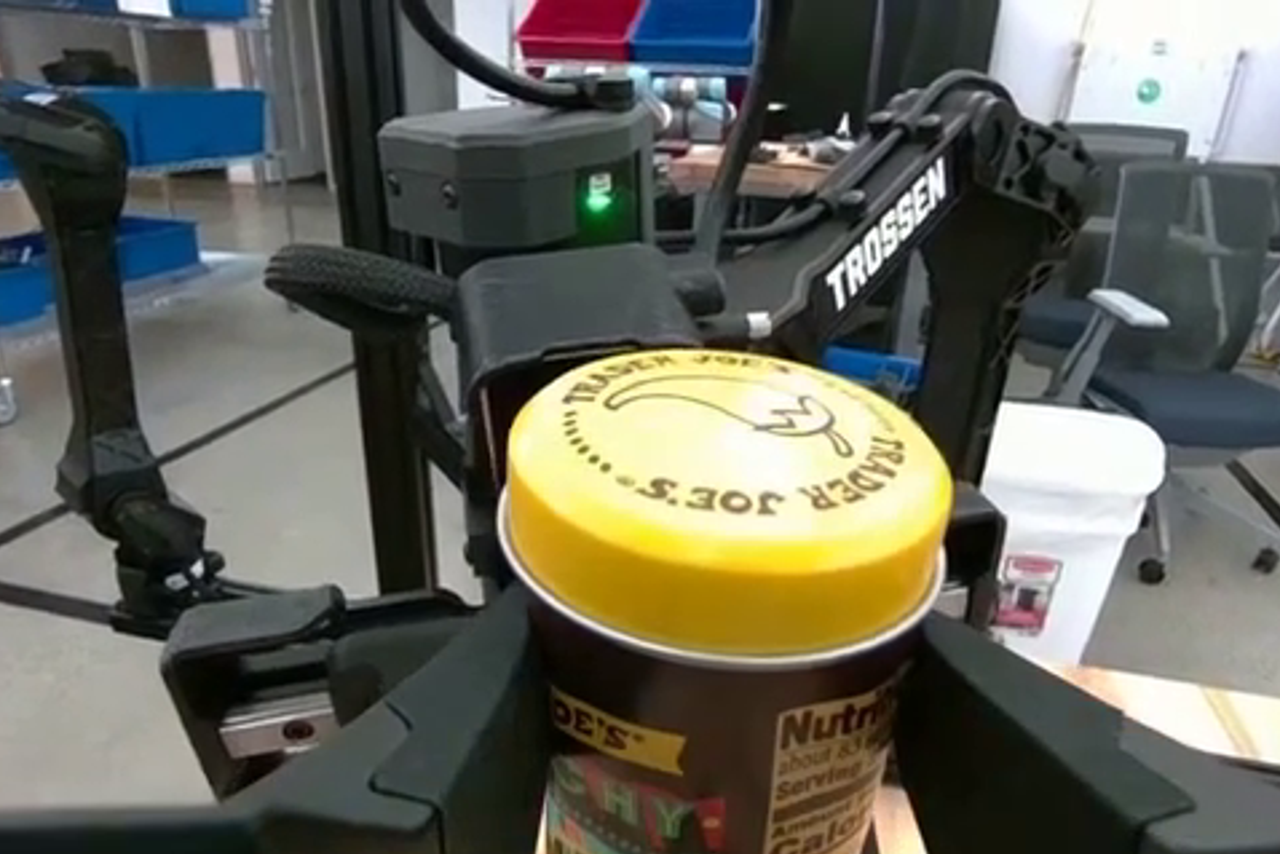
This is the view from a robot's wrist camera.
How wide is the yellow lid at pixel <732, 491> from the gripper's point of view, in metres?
Approx. 0.04 metres
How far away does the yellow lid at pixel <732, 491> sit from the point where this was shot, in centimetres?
Approx. 8 centimetres
